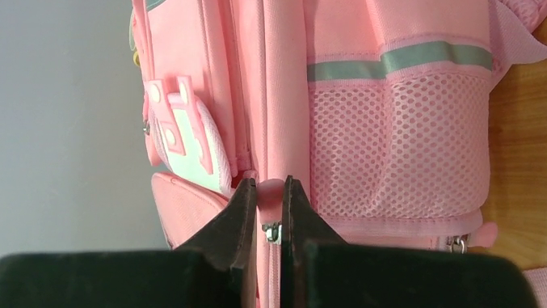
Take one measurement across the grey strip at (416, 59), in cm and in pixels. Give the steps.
True size ≈ 8.4 cm
Opposite edges: (307, 68), (490, 53)
Size in pixels = √((490 − 307)² + (68 − 53)²) = 184 px
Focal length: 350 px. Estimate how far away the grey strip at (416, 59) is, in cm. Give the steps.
Depth = focal length × true size / size in pixels = 350 × 8.4 / 184 = 16.0 cm
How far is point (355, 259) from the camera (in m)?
0.034
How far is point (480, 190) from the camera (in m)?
0.155
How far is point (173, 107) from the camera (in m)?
0.217
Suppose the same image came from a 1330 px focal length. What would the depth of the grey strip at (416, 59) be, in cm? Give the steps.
Depth = focal length × true size / size in pixels = 1330 × 8.4 / 184 = 60.7 cm
